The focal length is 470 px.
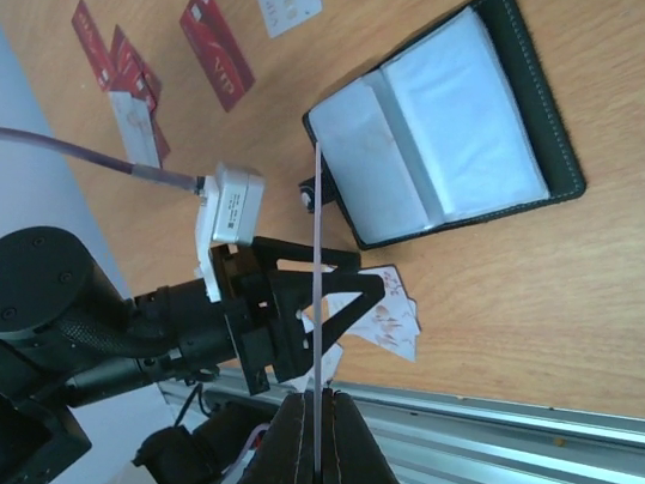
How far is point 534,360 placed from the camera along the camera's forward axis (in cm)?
27.8

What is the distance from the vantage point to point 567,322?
0.254 m

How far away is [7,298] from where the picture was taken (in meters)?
0.209

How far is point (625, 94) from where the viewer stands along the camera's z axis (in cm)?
19.6

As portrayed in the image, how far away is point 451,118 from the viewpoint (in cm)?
24.5

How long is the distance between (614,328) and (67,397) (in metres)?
0.300

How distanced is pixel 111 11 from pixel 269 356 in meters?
0.389

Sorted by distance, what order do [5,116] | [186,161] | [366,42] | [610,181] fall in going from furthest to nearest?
[5,116] > [186,161] > [366,42] > [610,181]

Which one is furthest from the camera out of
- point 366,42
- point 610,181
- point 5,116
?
point 5,116

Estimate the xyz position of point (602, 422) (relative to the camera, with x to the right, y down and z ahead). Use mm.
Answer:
(158, 102, 264)

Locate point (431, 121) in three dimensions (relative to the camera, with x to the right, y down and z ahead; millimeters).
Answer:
(58, -64, 253)

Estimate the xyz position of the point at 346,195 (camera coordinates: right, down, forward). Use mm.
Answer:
(16, -30, 313)

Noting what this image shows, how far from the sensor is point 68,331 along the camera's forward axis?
213 millimetres

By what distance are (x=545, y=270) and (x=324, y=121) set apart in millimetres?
157

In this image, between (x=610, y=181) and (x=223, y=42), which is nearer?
(x=610, y=181)

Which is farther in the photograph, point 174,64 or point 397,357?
point 174,64

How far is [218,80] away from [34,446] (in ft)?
0.936

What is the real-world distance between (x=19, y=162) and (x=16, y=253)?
0.649 meters

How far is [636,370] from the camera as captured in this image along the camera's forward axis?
23.8 centimetres

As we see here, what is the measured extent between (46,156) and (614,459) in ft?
2.807

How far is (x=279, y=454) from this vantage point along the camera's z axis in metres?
0.066

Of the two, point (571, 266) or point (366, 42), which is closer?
point (571, 266)

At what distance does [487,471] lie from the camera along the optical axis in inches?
13.41
